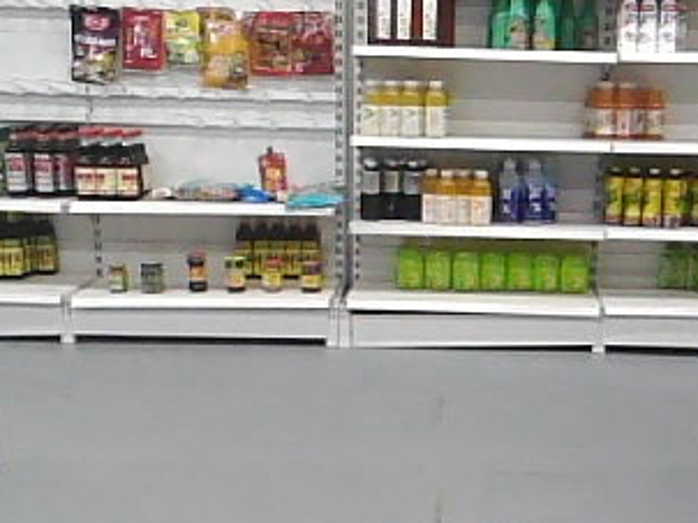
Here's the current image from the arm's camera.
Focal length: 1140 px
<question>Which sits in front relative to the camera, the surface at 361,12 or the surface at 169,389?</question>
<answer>surface at 169,389</answer>
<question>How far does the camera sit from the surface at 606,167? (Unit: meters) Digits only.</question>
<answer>4.0</answer>
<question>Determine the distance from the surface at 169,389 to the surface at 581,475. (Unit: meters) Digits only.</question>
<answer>1.3</answer>
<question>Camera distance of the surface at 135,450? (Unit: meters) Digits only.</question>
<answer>3.0</answer>
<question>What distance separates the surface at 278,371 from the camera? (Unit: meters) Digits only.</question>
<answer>3.6</answer>
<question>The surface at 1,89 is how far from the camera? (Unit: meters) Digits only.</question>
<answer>4.2</answer>
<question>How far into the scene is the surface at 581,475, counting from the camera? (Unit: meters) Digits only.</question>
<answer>2.7</answer>
